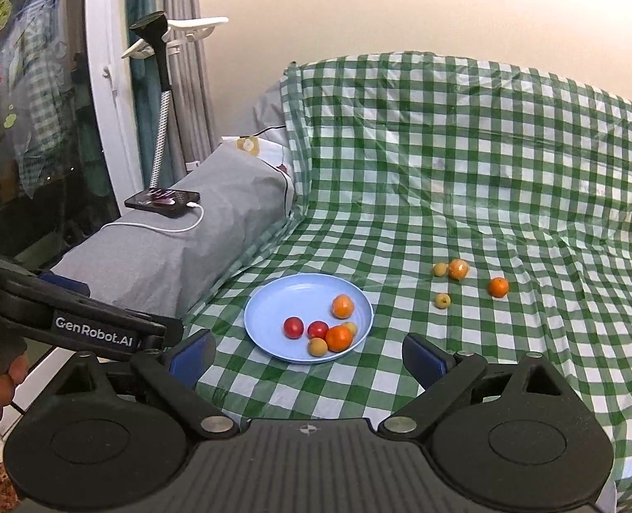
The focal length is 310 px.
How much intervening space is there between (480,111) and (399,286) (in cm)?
49.0

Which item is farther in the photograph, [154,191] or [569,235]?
[569,235]

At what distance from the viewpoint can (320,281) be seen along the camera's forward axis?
1.783 feet

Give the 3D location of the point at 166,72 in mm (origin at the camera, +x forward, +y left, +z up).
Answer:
(720, 434, 543)

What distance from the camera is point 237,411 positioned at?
1.163 feet

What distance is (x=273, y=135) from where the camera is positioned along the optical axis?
2.632 ft

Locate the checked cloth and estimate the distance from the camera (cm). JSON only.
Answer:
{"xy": [437, 182], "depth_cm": 72.6}

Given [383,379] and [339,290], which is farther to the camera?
[339,290]

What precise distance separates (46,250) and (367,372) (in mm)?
1603

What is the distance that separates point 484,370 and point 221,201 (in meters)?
0.56

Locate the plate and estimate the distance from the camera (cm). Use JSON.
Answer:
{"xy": [266, 336], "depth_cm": 44.9}

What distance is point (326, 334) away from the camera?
0.43m

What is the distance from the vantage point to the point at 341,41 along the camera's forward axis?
31.96 inches

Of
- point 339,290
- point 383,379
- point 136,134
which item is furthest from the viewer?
point 136,134

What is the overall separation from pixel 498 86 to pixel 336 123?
0.44 metres

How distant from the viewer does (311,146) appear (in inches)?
30.07

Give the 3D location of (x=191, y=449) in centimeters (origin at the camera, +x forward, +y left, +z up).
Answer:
(4.8, 2.4, -3.7)

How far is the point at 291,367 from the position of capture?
40.5 centimetres

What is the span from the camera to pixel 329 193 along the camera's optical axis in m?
0.81
